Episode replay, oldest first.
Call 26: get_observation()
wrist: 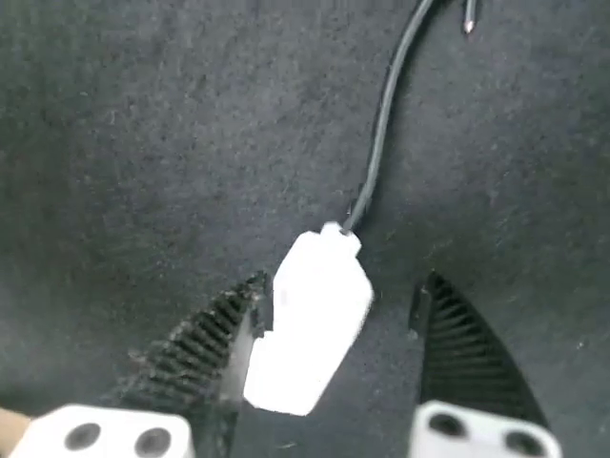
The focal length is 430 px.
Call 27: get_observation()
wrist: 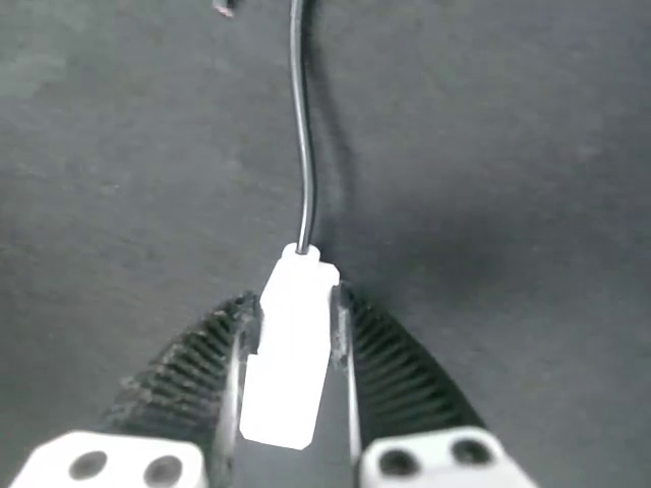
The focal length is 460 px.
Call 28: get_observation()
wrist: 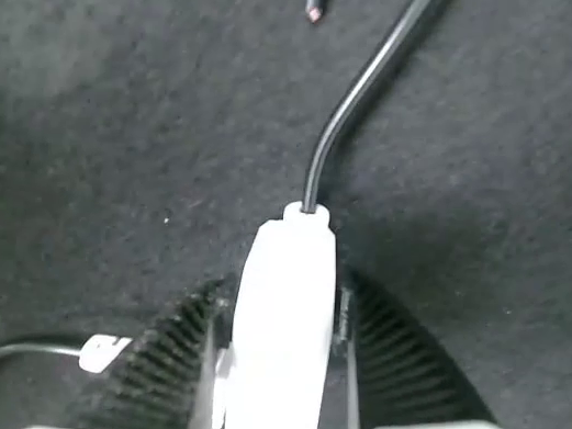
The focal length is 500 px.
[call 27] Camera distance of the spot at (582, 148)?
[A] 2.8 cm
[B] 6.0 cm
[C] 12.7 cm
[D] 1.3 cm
C
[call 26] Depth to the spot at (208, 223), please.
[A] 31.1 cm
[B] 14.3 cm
B
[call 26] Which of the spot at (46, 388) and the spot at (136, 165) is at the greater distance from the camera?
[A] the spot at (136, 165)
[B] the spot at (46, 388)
B
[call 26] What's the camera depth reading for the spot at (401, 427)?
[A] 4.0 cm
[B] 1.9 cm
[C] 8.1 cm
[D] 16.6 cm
D
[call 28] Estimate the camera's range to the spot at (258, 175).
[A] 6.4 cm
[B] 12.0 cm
B
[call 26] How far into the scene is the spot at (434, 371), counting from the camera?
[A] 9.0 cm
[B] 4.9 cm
A
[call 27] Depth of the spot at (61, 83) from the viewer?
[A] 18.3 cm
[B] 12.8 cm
B
